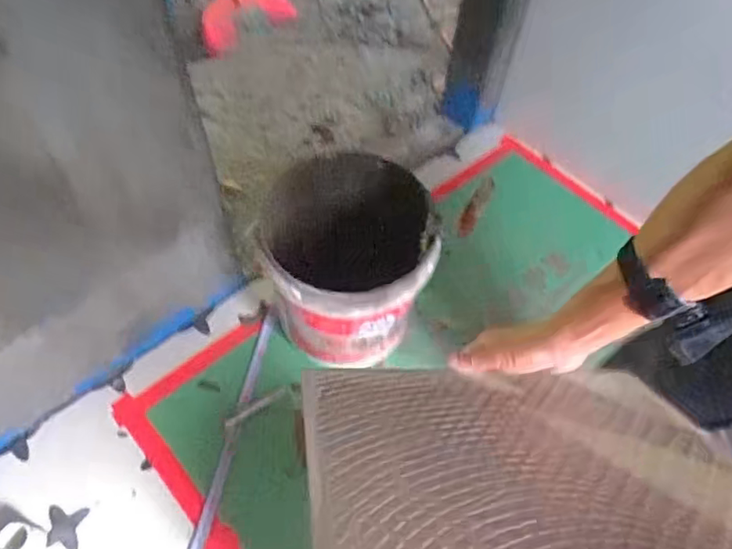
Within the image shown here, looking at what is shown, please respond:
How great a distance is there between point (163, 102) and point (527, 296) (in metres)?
0.928

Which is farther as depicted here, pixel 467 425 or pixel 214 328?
pixel 214 328

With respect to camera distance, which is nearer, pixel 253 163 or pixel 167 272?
pixel 167 272

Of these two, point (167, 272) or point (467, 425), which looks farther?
point (167, 272)

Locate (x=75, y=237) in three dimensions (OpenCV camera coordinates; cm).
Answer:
(-47.3, -6.1, 89.0)

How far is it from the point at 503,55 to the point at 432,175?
0.356 metres

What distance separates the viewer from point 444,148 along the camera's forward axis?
1.509 metres

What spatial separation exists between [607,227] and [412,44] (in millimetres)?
746

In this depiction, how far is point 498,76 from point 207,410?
110.8 centimetres

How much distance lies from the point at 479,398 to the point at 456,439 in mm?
84

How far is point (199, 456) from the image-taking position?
108.5 cm

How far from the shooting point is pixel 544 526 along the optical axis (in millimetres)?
434

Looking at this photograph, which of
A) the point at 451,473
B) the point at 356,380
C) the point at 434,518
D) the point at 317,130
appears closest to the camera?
the point at 434,518

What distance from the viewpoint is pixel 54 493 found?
101.9cm

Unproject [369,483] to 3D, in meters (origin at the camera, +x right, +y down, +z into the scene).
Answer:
(0.003, 0.171, 0.464)

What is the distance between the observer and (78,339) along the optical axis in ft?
3.331

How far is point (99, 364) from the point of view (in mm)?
1087

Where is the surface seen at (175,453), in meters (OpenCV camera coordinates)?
(-0.370, 0.346, 1.083)

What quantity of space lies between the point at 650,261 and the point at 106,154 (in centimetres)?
75.0

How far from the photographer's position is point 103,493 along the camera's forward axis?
103.4 centimetres

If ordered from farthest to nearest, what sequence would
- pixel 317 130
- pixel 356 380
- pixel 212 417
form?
pixel 317 130, pixel 212 417, pixel 356 380

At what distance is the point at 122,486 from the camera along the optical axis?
3.423 ft

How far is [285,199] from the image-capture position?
1.029 metres
